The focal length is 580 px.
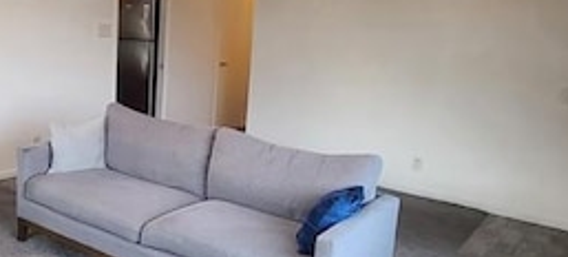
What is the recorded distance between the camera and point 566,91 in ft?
15.4

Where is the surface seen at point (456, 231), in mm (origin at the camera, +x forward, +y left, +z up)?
(4468, -1190, -733)

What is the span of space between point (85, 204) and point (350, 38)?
10.4 ft

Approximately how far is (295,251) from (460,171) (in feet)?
9.42

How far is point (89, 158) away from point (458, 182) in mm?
3100

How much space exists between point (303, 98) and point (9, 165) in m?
2.80

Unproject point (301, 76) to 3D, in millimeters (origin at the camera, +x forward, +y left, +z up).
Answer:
(5753, -131, 509)

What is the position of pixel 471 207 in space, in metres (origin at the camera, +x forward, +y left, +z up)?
(5.09, -1.48, -0.63)

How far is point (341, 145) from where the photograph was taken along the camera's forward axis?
5.63m

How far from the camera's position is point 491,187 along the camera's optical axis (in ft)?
16.5

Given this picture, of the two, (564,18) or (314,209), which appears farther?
(564,18)

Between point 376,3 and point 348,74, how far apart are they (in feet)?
2.22

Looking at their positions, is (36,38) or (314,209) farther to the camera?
(36,38)

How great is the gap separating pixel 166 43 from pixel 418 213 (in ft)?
10.1

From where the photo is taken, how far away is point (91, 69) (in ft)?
17.5

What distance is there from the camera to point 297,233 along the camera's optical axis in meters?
2.81

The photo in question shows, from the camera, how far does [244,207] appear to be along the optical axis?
3183 millimetres

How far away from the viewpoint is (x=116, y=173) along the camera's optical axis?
3544 mm

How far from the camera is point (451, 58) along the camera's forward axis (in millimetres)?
5053

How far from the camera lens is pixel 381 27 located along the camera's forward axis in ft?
17.4
